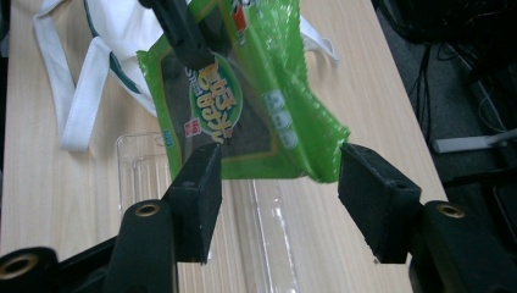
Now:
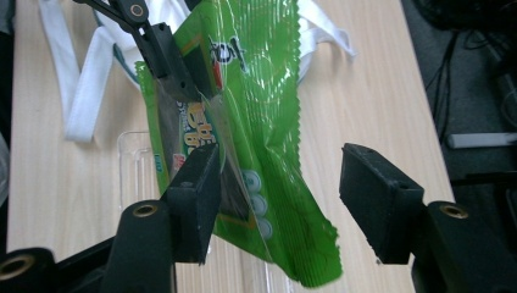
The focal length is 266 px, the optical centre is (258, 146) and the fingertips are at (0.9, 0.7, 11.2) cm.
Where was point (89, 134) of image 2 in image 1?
[85, 142]
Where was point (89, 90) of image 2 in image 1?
[86, 98]
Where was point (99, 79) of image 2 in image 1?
[95, 88]
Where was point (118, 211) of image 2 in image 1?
[118, 216]
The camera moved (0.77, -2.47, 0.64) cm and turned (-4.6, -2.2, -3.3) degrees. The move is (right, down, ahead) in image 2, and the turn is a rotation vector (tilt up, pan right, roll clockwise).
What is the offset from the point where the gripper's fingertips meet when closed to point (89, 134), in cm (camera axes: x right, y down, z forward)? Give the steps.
In image 1: (85, 142)
Lens distortion: small
With the camera's turn undone = (85, 142) rotated by (4.6, 2.2, 3.3) degrees = (99, 111)
Parallax in y = 111 − 134 = -23 px
Pixels from centre = 111 − 146 = -35 px
Depth = (focal length × move down − pixels from centre × move ahead) / parallax = (266 × (-2.47) − (-35) × 0.64) / (-23) = (-657.02 − (-22.4)) / (-23) = -634.62 / (-23) = 27.6 cm
Right of the camera = (x − centre x) × depth / focal length = (89 − 258) × 27.6 / 266 = -17.5 cm
Down from the camera = (y − centre y) × depth / focal length = (134 − 146) × 27.6 / 266 = -1.2 cm
From the fingertips = (right, down, depth) − fingertips = (-17.5, -1.2, 27.6) − (0.9, 0.7, 11.2) = (-18.4, -1.9, 16.4) cm
Between the fingers? no
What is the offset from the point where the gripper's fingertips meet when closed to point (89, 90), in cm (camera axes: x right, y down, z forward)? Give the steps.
In image 1: (86, 98)
Lens distortion: small
With the camera's turn undone = (86, 98) rotated by (4.6, 2.2, 3.3) degrees = (101, 67)
Parallax in y = 67 − 90 = -23 px
Pixels from centre = 67 − 146 = -79 px
Depth = (focal length × move down − pixels from centre × move ahead) / parallax = (266 × (-2.47) − (-79) × 0.64) / (-23) = (-657.02 − (-50.56)) / (-23) = -606.46 / (-23) = 26.4 cm
Right of the camera = (x − centre x) × depth / focal length = (89 − 258) × 26.4 / 266 = -16.8 cm
Down from the camera = (y − centre y) × depth / focal length = (90 − 146) × 26.4 / 266 = -5.6 cm
From the fingertips = (right, down, depth) − fingertips = (-16.8, -5.6, 26.4) − (0.9, 0.7, 11.2) = (-17.7, -6.3, 15.2) cm
Between the fingers? no
